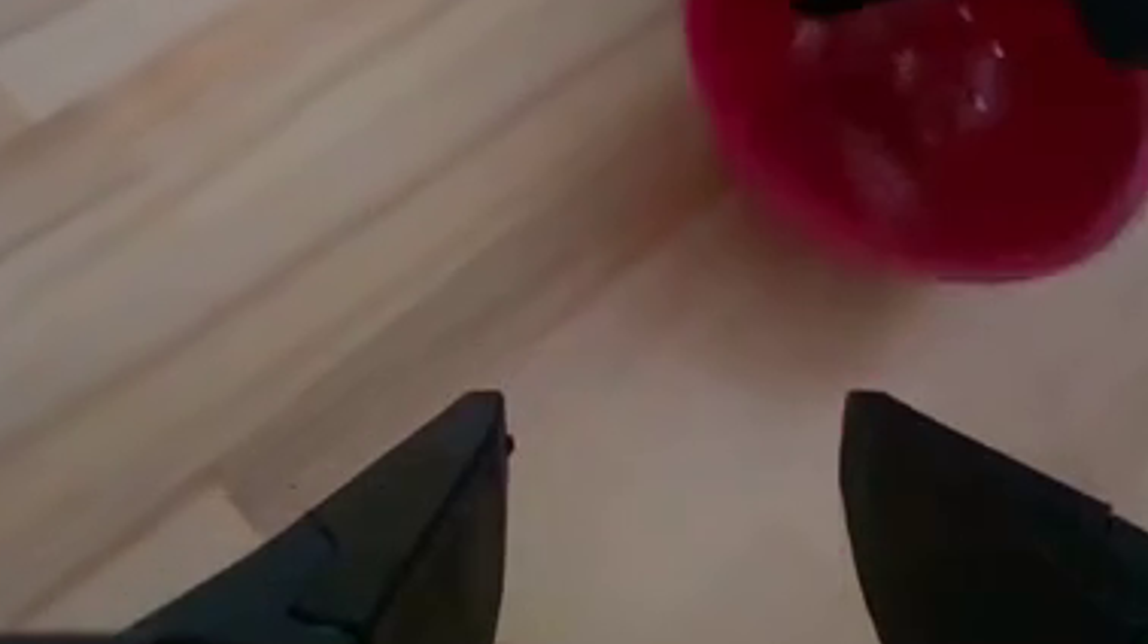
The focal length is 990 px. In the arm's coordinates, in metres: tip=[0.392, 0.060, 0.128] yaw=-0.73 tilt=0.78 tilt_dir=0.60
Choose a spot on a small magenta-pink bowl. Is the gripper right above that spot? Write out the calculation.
Small magenta-pink bowl: pixel (915, 129)
Where the gripper would land: (524, 572)
Offset right in the image ≈ 0.099 m
Offset up in the image ≈ 0.114 m
Image right, in the arm's axes = (cos(yaw), sin(yaw)) = (cos(-0.73), sin(-0.73)) = (0.745, -0.667)
Image up, in the arm's axes = (-sin(yaw), cos(yaw)) = (0.667, 0.745)
Move = offset right × image right + offset up × image up = 0.099 × (0.745, -0.667) + 0.114 × (0.667, 0.745) = (0.150, 0.019) m
New position = tip + move = (0.392, 0.060) + (0.150, 0.019) = (0.542, 0.079) m
Distance to move = √(0.150² + 0.019²) = 0.151 m
Lined up (within 0.02 m)? 0.151 ≥ 0.02, so no
